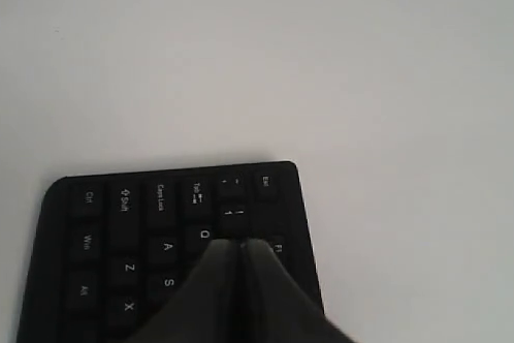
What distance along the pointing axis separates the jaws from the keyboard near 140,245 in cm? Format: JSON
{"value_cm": 13}
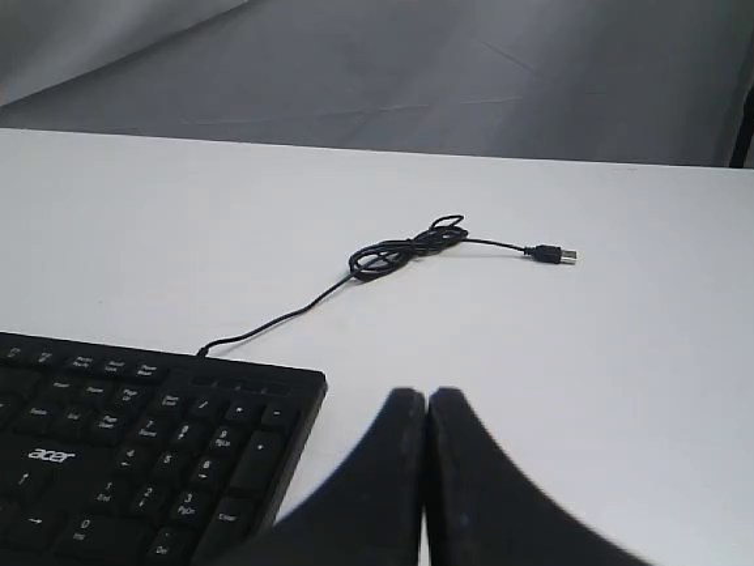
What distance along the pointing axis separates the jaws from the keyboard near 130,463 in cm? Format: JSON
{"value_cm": 14}
